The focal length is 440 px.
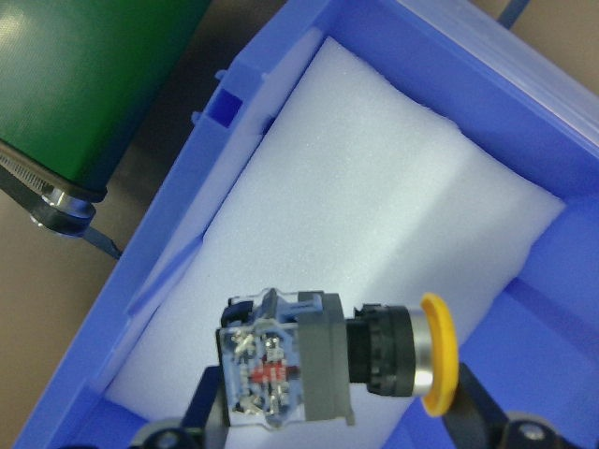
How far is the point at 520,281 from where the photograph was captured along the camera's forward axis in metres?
0.258

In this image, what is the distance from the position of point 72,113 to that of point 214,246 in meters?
0.103

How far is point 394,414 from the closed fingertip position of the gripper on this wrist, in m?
0.150

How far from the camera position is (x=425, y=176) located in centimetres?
25.4

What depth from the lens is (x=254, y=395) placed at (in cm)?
13.9

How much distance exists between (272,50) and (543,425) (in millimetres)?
133

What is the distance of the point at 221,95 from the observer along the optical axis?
0.456ft

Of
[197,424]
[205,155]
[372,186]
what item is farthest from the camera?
[372,186]

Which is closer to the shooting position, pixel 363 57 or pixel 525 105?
pixel 525 105

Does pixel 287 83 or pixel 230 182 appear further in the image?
pixel 230 182

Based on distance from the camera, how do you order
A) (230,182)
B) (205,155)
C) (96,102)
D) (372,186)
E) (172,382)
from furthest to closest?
(172,382), (372,186), (230,182), (96,102), (205,155)

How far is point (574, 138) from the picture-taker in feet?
0.699

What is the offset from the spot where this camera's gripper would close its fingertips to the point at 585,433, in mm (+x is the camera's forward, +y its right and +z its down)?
(19, 106, 29)

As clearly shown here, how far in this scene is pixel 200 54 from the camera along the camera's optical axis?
0.869 ft

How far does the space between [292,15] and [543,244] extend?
7.77 inches

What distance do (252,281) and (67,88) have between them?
0.141m

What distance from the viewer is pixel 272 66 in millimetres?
142

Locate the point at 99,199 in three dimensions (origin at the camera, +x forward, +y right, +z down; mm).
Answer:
(224, -104, -13)

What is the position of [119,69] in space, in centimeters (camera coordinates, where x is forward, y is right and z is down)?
(20.0, -8.4, -7.1)

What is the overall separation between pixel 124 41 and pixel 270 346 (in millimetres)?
153

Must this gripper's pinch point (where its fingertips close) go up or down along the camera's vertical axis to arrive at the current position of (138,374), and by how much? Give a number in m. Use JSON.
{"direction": "down", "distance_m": 0.038}

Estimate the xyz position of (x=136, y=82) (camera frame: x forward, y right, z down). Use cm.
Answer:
(20.3, -7.7, -6.6)

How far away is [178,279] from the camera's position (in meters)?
0.258

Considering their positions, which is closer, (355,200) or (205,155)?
(205,155)

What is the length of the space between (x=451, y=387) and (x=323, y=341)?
0.042 metres

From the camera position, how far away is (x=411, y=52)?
0.219 m

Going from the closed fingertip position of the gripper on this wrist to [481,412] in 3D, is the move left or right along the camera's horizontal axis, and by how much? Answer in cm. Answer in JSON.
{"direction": "right", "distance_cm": 3.7}
